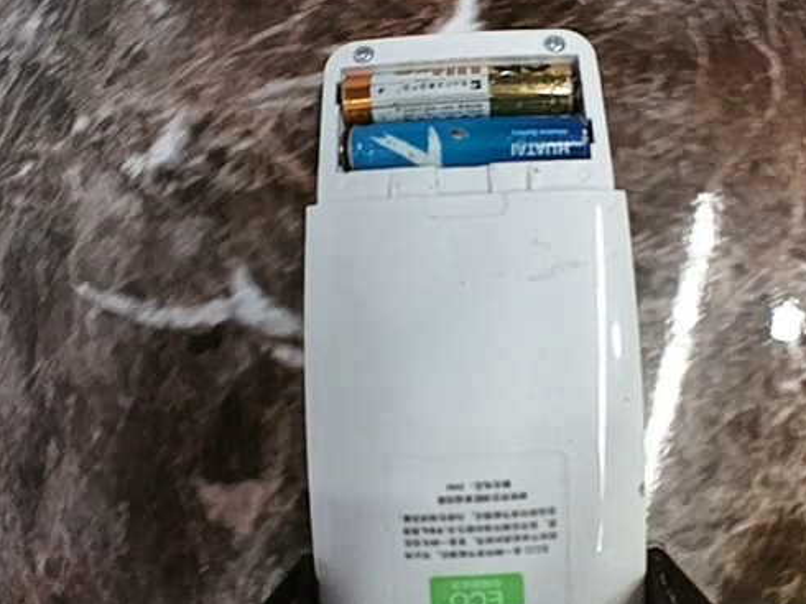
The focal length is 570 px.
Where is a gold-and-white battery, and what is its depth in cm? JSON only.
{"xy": [461, 91], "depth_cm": 9.9}
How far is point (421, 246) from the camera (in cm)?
9.1
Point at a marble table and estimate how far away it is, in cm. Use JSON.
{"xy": [124, 218], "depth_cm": 11.1}
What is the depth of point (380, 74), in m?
0.101
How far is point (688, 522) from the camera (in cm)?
9.7
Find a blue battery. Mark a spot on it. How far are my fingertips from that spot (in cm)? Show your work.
Where the fingertips would meet: at (484, 582), depth ≈ 9.2 cm
Blue battery: at (467, 144), depth ≈ 9.6 cm
Forward = object depth − fingertip depth = 9.6 − 9.2 = 0.4 cm
Right of the fingertips ≈ -0.3 cm
Down from the fingertips ≈ -7.8 cm
Total distance = √(forward² + right² + down²) = √(0.4² + (-0.3)² + (-7.8)²) = 7.8 cm
